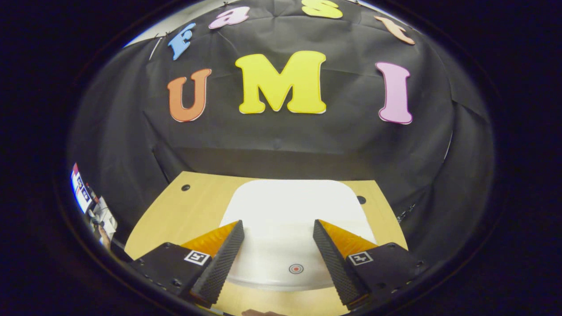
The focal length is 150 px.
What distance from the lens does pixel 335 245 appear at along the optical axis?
3.55 inches

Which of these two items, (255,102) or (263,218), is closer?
(263,218)

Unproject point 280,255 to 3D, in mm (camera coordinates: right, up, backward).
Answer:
(-1, -121, -121)

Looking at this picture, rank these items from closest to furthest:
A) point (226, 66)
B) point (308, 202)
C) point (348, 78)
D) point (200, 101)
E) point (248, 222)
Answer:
point (248, 222)
point (308, 202)
point (348, 78)
point (226, 66)
point (200, 101)

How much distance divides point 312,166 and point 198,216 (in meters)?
0.562

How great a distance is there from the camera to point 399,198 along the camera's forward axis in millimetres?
611

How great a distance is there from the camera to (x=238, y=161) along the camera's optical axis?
684mm

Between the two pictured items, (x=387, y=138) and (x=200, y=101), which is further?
(x=200, y=101)

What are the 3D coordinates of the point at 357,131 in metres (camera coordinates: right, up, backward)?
(0.303, 0.121, -0.500)

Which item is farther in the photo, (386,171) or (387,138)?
(386,171)

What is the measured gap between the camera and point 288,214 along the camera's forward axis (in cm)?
18.6

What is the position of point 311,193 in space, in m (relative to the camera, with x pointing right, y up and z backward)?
(0.050, -0.066, -0.223)

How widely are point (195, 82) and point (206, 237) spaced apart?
0.722 metres

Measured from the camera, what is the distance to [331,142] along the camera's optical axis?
1.809 feet

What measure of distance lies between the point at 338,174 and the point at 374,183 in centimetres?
22.4

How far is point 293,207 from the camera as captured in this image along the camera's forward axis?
0.198 meters

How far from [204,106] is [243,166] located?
15.44 inches

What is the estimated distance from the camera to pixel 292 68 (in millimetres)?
430

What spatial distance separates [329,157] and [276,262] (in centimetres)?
53.7

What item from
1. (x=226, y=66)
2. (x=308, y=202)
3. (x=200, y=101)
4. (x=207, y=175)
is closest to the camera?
(x=308, y=202)

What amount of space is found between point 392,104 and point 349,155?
317mm

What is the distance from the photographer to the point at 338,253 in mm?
76

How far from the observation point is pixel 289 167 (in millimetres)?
655
